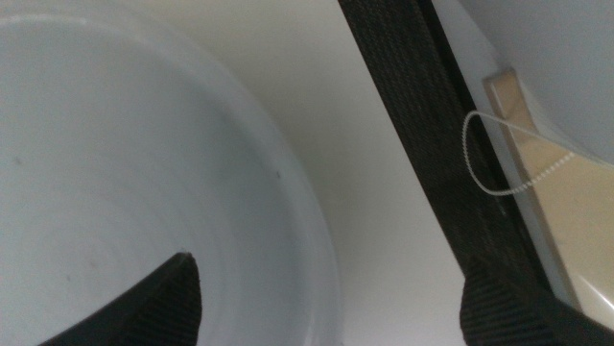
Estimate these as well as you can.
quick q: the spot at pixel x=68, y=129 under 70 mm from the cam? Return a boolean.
false
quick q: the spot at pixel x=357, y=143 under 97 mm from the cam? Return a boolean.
false
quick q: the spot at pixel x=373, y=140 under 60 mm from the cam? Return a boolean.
false
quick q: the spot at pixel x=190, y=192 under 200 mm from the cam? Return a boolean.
true
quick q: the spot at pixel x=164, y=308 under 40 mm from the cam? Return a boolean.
false
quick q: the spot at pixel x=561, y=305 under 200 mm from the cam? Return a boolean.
true
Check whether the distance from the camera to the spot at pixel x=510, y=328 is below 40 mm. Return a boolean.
false
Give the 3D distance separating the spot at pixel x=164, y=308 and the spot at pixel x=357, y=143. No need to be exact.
74 mm
